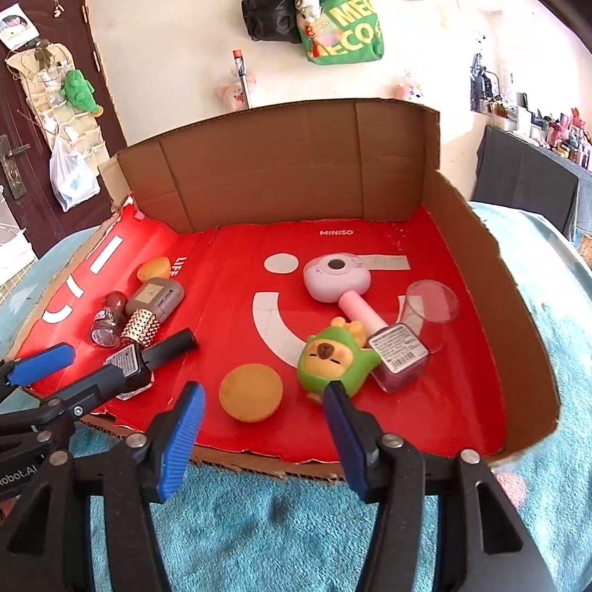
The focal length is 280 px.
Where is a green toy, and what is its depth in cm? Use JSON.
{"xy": [334, 354], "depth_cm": 14.3}
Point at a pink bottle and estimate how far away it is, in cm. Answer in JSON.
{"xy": [404, 356], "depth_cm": 14.8}
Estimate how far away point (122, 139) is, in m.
1.110
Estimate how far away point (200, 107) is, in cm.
101.0
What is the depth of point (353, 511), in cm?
11.5
